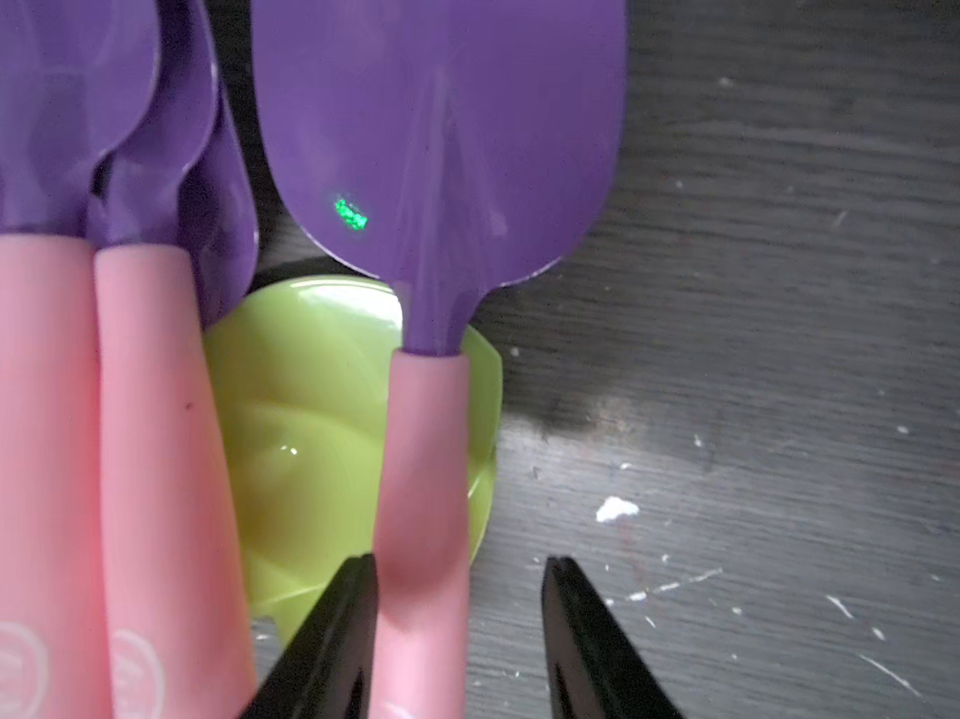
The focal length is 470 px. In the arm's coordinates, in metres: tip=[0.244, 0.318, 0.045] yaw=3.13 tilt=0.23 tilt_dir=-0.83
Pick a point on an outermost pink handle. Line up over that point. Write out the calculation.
Outermost pink handle: pixel (424, 697)
Spot straight below the gripper: (472, 579)
Offset right in the image ≈ -0.006 m
Offset up in the image ≈ -0.012 m
Image right, in the arm's axes = (cos(yaw), sin(yaw)) = (cos(3.13), sin(3.13)) = (-1.000, 0.012)
Image up, in the arm's axes = (-sin(yaw), cos(yaw)) = (-0.012, -1.000)
Move = offset right × image right + offset up × image up = -0.006 × (-1.000, 0.012) + (-0.012) × (-0.012, -1.000) = (0.006, 0.012) m
New position = tip + move = (0.244, 0.318) + (0.006, 0.012) = (0.250, 0.330) m
Distance to move = √(0.006² + 0.012²) = 0.013 m
Lined up before moving (within 0.02 m)? 0.013 < 0.02, so yes
